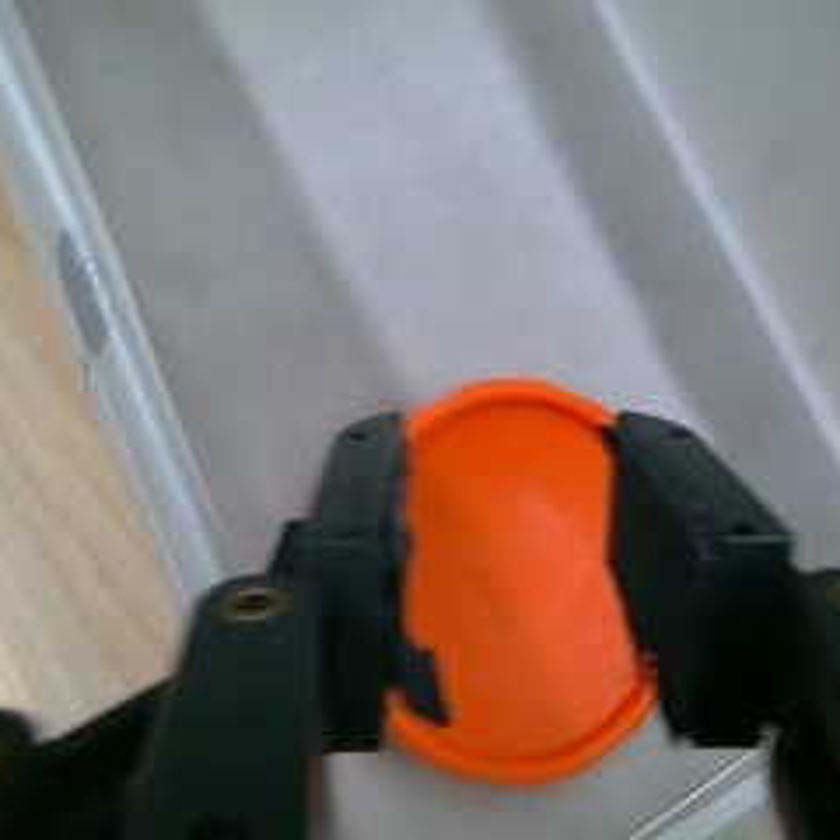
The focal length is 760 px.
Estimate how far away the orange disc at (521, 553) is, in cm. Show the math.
Actual size ≈ 15.1 cm
Edges: (521, 383), (521, 782)
Size in the image = 782 − 383 = 399 px
Distance = focal length × actual size ÷ size in the image = 760 × 15.1 ÷ 399 = 28.8 cm
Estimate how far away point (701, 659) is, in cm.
7.5
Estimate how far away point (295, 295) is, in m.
0.319
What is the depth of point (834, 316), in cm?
33.6
